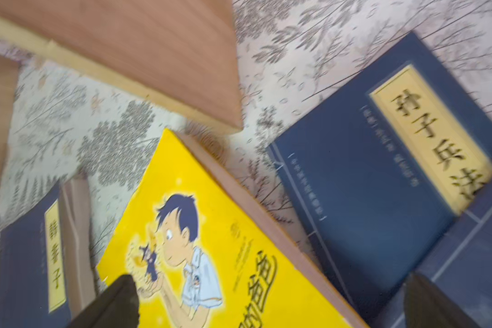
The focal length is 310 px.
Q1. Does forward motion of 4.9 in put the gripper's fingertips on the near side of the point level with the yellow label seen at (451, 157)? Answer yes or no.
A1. No

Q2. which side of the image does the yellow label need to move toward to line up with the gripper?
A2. Left

